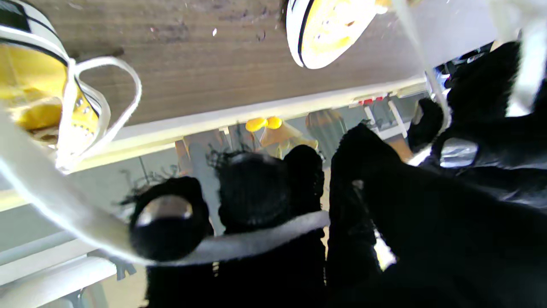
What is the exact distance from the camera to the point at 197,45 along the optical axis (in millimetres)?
221

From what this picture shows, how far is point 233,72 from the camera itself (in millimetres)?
297

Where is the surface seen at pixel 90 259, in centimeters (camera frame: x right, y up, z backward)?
(-28.2, -15.8, -35.9)

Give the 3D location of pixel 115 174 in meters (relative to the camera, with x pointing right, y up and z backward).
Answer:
(-0.268, -0.028, -0.398)

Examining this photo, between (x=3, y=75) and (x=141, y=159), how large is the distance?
0.313 m

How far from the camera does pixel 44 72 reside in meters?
0.136

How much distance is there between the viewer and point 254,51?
265mm

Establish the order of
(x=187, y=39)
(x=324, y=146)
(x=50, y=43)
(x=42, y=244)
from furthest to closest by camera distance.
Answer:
(x=324, y=146), (x=42, y=244), (x=187, y=39), (x=50, y=43)

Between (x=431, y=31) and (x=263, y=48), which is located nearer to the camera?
(x=263, y=48)

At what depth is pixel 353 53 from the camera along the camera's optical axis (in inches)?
14.63

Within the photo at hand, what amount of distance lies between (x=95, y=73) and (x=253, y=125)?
304mm

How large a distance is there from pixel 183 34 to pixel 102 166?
1.001 feet

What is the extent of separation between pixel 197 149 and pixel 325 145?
33.4 cm

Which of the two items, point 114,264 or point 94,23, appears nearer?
point 94,23

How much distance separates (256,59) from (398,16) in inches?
7.69

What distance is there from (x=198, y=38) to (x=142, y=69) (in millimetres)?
69

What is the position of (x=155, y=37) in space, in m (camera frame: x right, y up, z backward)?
(-0.097, 0.101, -0.195)

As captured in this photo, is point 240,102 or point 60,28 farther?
point 240,102

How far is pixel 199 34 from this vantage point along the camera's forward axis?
0.677 ft

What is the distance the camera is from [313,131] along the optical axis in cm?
59.9

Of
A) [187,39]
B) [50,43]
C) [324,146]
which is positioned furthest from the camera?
[324,146]

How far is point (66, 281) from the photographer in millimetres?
340

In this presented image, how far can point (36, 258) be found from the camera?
331 millimetres
